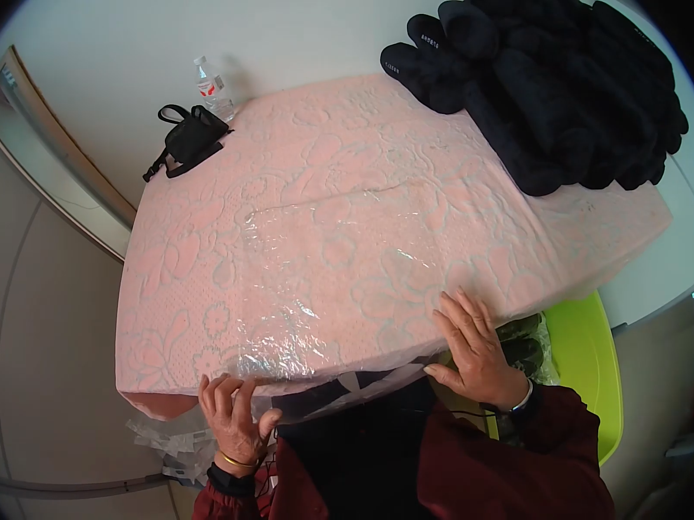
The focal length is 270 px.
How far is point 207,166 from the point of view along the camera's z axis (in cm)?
54.7

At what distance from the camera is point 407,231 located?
41.4cm

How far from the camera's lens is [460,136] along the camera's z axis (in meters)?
0.53

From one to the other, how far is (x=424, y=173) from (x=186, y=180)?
0.53 m

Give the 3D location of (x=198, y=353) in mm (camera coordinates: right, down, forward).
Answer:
(-227, 142, 345)

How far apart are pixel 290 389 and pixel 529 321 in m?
0.84

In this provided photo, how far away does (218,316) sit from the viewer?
0.37 m

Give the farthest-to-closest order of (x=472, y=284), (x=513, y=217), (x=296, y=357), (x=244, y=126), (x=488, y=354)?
(x=244, y=126) > (x=513, y=217) > (x=472, y=284) > (x=296, y=357) > (x=488, y=354)

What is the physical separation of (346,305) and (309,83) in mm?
731

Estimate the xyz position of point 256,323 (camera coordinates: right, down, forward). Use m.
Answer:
(-0.130, 0.092, 0.360)

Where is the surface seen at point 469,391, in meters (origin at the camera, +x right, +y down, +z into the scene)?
(0.156, 0.161, 0.277)

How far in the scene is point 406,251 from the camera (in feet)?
1.30

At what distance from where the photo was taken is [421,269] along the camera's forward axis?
0.38m

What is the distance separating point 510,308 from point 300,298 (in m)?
0.32

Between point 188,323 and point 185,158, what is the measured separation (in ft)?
1.48

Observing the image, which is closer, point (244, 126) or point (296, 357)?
point (296, 357)

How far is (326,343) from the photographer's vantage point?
0.34 metres

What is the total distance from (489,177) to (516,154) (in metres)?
0.08

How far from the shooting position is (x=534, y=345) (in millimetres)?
764

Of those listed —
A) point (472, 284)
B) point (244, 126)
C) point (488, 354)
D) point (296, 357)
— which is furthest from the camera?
point (244, 126)

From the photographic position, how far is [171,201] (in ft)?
1.66

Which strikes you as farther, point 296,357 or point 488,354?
point 296,357

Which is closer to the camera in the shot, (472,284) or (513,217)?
(472,284)
